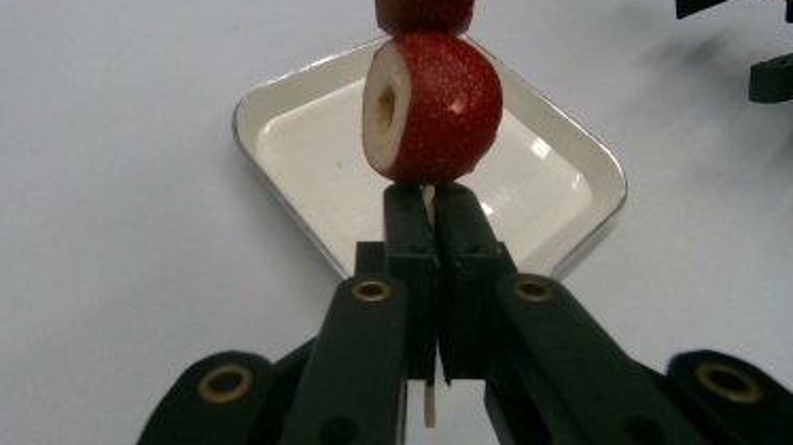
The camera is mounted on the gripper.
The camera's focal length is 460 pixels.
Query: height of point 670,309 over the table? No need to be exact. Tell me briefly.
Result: It's 0 millimeters up.
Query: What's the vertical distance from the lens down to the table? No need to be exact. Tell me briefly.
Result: The camera is at 177 millimeters.
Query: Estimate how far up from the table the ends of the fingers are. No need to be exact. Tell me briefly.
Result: The tips are 82 millimeters up.
